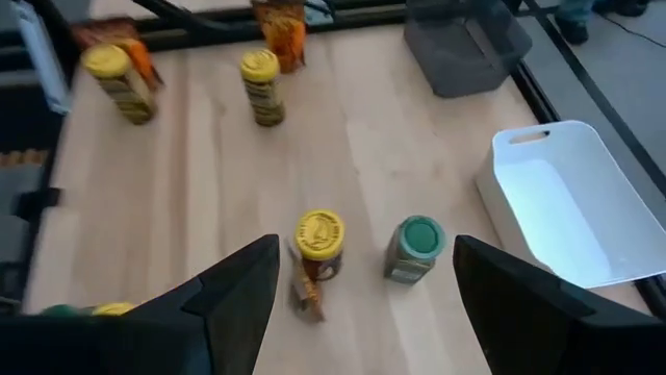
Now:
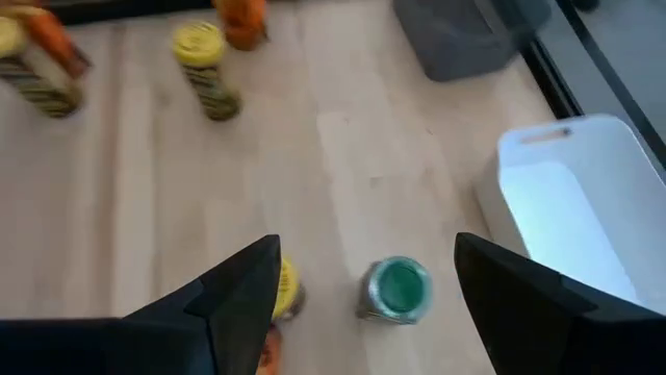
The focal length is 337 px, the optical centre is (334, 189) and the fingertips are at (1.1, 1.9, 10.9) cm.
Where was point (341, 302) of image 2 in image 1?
[369, 267]
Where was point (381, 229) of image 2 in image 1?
[400, 211]
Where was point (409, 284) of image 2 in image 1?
[428, 234]
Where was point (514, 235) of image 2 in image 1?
[509, 216]
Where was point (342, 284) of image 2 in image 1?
[370, 254]
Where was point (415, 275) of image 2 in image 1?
[432, 229]
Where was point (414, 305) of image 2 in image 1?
[433, 248]
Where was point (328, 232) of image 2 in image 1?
[357, 214]
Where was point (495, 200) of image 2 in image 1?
[492, 186]
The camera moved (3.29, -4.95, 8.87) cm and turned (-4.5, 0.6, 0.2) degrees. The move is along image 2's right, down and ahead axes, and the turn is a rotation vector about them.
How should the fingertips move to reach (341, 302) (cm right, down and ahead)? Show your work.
In image 1: (369, 267)
Lens distortion: small
Corrected for the turn = (369, 267) rotated by (4.5, -0.6, -0.2) degrees = (365, 239)
Shift in y = 239 - 302 = -63 px
Pixels from centre = 239 - 189 = 50 px
Depth = (focal length * move down - pixels from centre * move ahead) / shift = (337 * (-4.95) - 50 * 8.87) / (-63) = (-1668.15 - 443.5) / (-63) = -2111.65 / (-63) = 33.5 cm
Right of the camera = (x - centre x) * depth / focal length = (341 - 334) * 33.5 / 337 = 0.7 cm
Down from the camera = (y - centre y) * depth / focal length = (302 - 189) * 33.5 / 337 = 11.2 cm
Offset = (right, down, depth) - fingertips = (0.7, 11.2, 33.5) - (1.1, 1.9, 10.9) = (-0.4, 9.3, 22.6) cm
Between the fingers? no
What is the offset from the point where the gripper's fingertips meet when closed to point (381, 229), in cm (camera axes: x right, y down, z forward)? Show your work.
In image 1: (400, 211)
Lens distortion: small
Corrected for the turn = (400, 211) rotated by (4.5, -0.6, -0.2) degrees = (396, 184)
Shift in y = 184 - 229 = -45 px
Pixels from centre = 184 - 189 = -5 px
Depth = (focal length * move down - pixels from centre * move ahead) / shift = (337 * (-4.95) - (-5) * 8.87) / (-45) = (-1668.15 - (-44.35)) / (-45) = -1623.8 / (-45) = 36.1 cm
Right of the camera = (x - centre x) * depth / focal length = (381 - 334) * 36.1 / 337 = 5.0 cm
Down from the camera = (y - centre y) * depth / focal length = (229 - 189) * 36.1 / 337 = 4.3 cm
Offset = (right, down, depth) - fingertips = (5.0, 4.3, 36.1) - (1.1, 1.9, 10.9) = (3.9, 2.4, 25.2) cm
Between the fingers? no
